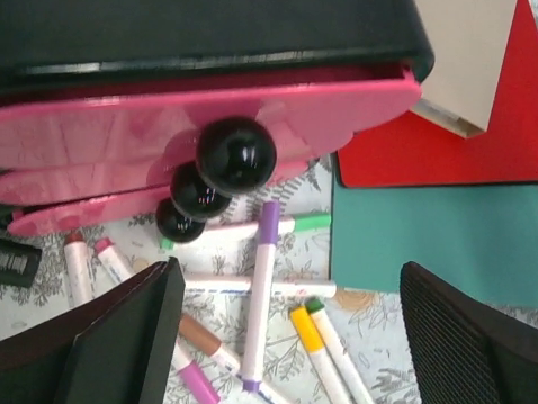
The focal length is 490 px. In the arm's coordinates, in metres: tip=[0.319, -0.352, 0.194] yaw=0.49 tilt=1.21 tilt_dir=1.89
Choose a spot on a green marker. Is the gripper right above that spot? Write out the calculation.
Green marker: at (360, 394)
Where the gripper would land: (175, 310)
Offset right in the image ≈ 0.127 m
Offset up in the image ≈ -0.053 m
Image right, in the arm's axes = (cos(yaw), sin(yaw)) = (cos(0.49), sin(0.49)) = (0.882, 0.471)
Image up, in the arm's axes = (-sin(yaw), cos(yaw)) = (-0.471, 0.882)
Move = offset right · image right + offset up · image up = 0.127 · (0.882, 0.471) + (-0.053) · (-0.471, 0.882) = (0.137, 0.013) m
Goal = tip + move = (0.319, -0.352) + (0.137, 0.013) = (0.456, -0.339) m
Length of the move = √(0.137² + 0.013²) = 0.138 m
Lined up (within 0.02 m)? 0.138 ≥ 0.02, so no
